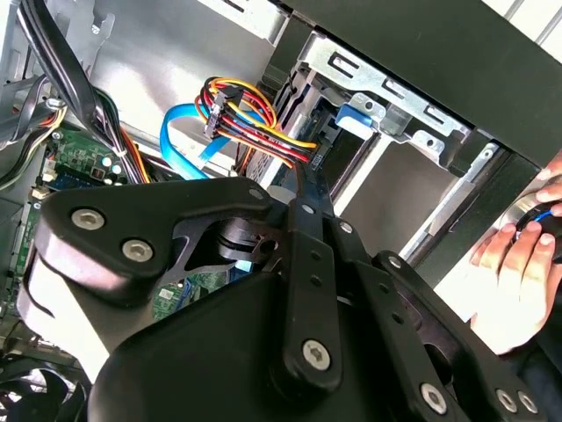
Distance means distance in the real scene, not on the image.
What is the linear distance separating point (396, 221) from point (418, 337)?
0.153m

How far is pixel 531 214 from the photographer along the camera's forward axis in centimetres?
35.6

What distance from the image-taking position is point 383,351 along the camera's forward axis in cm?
7.6

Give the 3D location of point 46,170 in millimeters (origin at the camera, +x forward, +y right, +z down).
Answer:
(284, -193, -31)

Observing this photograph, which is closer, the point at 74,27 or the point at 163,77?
the point at 74,27

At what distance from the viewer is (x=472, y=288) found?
419 mm

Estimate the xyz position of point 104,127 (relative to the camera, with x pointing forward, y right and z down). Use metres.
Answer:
(0.226, -0.114, -0.053)

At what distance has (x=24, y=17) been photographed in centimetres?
15.1

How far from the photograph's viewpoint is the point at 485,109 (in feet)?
0.459

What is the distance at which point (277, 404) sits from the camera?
6.1 cm

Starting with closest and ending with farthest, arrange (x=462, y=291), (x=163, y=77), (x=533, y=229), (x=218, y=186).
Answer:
(x=218, y=186) → (x=163, y=77) → (x=533, y=229) → (x=462, y=291)

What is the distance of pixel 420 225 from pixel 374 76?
0.080 m

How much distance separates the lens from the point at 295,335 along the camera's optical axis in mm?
68

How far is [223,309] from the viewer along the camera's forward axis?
7.6 cm

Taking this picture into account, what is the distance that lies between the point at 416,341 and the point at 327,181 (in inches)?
4.02

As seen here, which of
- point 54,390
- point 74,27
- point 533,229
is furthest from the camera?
point 533,229

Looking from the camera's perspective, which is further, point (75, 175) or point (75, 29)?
point (75, 175)

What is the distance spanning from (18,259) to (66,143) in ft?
0.459

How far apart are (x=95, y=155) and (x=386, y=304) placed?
0.285 m

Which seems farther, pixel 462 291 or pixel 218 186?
pixel 462 291

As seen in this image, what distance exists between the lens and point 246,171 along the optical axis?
0.807 feet

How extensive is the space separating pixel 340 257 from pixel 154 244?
60 mm

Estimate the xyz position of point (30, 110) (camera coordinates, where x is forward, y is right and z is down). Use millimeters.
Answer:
(210, -153, -60)
